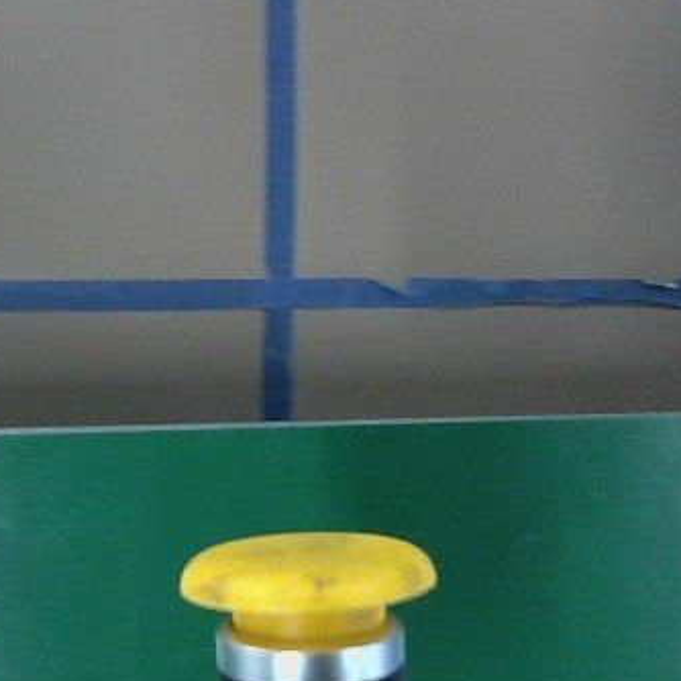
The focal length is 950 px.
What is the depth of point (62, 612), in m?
0.24
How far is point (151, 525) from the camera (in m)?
0.24
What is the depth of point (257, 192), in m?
0.31
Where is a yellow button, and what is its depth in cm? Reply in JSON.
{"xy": [298, 592], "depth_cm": 14.7}
